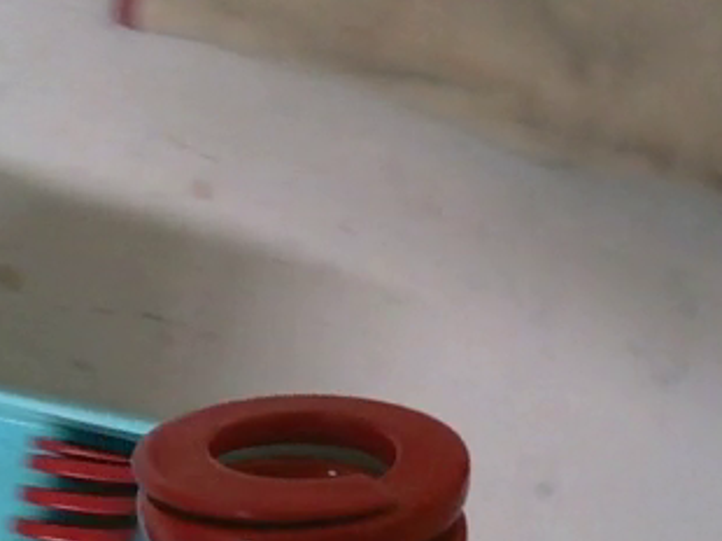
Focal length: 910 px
(1) From where this photo was taken, how far away is the spot at pixel [152, 280]?
A: 23.3 centimetres
B: 2.8 centimetres
C: 11.6 centimetres
D: 5.7 centimetres
Solution: A: 23.3 centimetres
(2) I want to know how far the spot at pixel [341, 82] is from the spot at pixel [229, 122].
A: 3.3 centimetres
B: 6.3 centimetres
C: 12.0 centimetres
D: 22.9 centimetres
Solution: A: 3.3 centimetres
(3) Which one is less deep in the scene, the spot at pixel [182, 490] or the spot at pixel [604, 434]?
A: the spot at pixel [182, 490]
B: the spot at pixel [604, 434]
Solution: A: the spot at pixel [182, 490]
